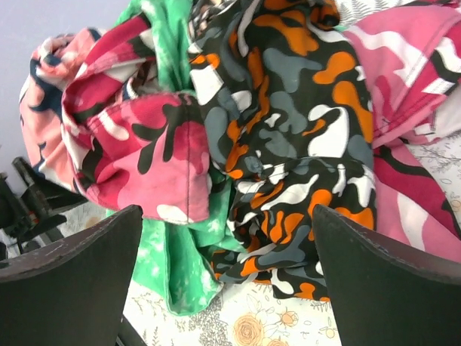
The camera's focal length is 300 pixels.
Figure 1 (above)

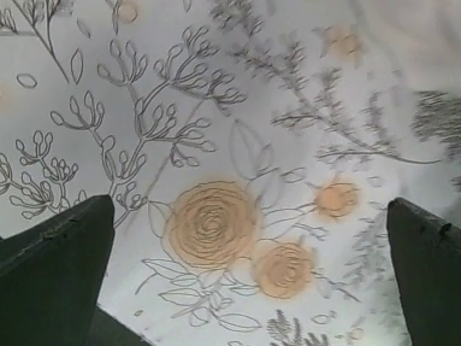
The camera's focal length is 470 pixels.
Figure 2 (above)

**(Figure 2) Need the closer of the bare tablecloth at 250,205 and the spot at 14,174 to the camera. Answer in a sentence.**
It's the spot at 14,174.

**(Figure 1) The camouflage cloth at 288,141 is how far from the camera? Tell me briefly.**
272 mm from the camera.

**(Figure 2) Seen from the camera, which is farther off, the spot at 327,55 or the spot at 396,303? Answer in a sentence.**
The spot at 396,303 is the farther one.

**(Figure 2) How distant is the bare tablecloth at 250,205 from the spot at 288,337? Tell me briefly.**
Best guess: 69 mm.

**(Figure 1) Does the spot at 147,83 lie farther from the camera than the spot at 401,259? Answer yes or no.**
Yes.

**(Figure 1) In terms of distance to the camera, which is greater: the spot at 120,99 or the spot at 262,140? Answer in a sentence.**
That's the spot at 120,99.

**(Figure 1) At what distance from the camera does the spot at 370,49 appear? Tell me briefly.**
Maybe 330 mm.

